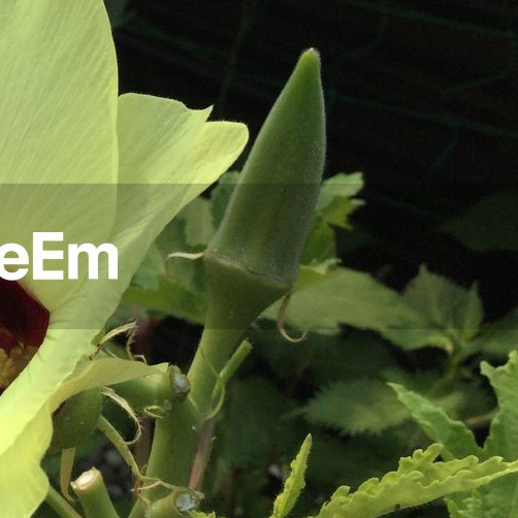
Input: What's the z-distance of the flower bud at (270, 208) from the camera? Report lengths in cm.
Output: 54 centimeters
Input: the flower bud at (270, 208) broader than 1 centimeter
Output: yes
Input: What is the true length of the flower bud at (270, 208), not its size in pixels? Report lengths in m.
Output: 0.10 meters
